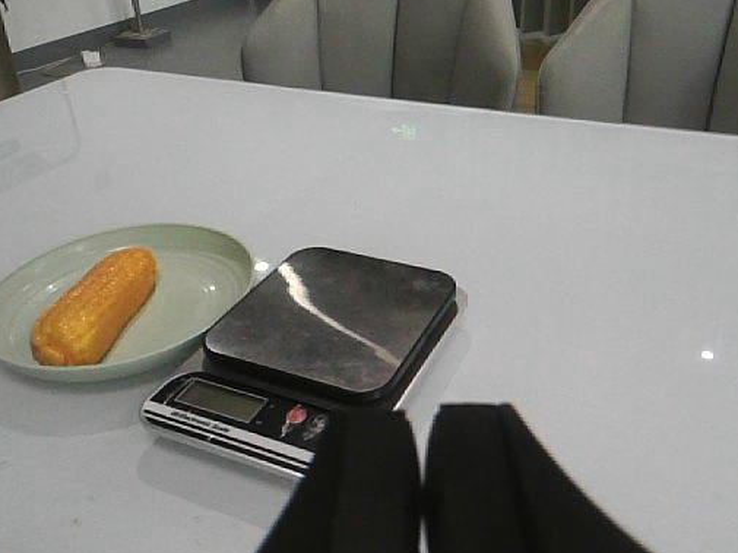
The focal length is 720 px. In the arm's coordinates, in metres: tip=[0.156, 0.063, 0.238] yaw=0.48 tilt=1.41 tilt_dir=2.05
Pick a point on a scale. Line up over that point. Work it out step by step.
Scale: pixel (332, 335)
Going straight down, the gripper lands at: (423, 461)
Gap right in the picture ≈ -0.061 m
Gap up in the picture ≈ 0.294 m
Picture right, in the arm's axes = (cos(yaw), sin(yaw)) = (cos(0.48), sin(0.48)) = (0.887, 0.462)
Picture up, in the arm's axes = (-sin(yaw), cos(yaw)) = (-0.462, 0.887)
Move = gap right × picture right + gap up × picture up = -0.061 × (0.887, 0.462) + 0.294 × (-0.462, 0.887) = (-0.190, 0.233) m
New position = tip + move = (0.156, 0.063) + (-0.190, 0.233) = (-0.034, 0.296) m
Length of the move = √((-0.190)² + 0.233²) = 0.301 m
Already lined up (within 0.02 m)? 0.301 ≥ 0.02, so no
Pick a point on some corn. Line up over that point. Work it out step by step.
Corn: pixel (76, 331)
Going straight down, the gripper lands at: (423, 461)
Gap right in the picture ≈ -0.230 m
Gap up in the picture ≈ 0.307 m
Picture right, in the arm's axes = (cos(yaw), sin(yaw)) = (cos(0.48), sin(0.48)) = (0.887, 0.462)
Picture up, in the arm's axes = (-sin(yaw), cos(yaw)) = (-0.462, 0.887)
Move = gap right × picture right + gap up × picture up = -0.230 × (0.887, 0.462) + 0.307 × (-0.462, 0.887) = (-0.346, 0.166) m
New position = tip + move = (0.156, 0.063) + (-0.346, 0.166) = (-0.190, 0.229) m
Length of the move = √((-0.346)² + 0.166²) = 0.384 m
Already lined up (within 0.02 m)? 0.384 ≥ 0.02, so no
